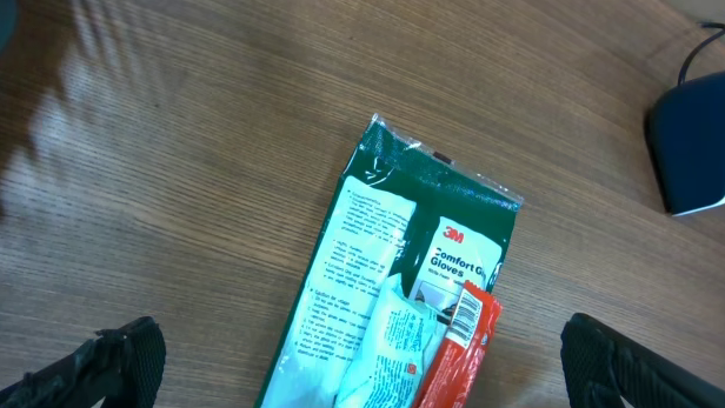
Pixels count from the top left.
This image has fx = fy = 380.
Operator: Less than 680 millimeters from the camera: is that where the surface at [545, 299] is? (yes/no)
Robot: Yes
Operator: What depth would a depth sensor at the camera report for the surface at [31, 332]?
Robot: Approximately 197 millimeters
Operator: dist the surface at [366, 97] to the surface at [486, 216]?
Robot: Approximately 125 millimeters
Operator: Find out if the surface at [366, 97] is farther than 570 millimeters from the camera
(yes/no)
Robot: No
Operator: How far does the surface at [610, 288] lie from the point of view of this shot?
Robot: Approximately 330 millimeters
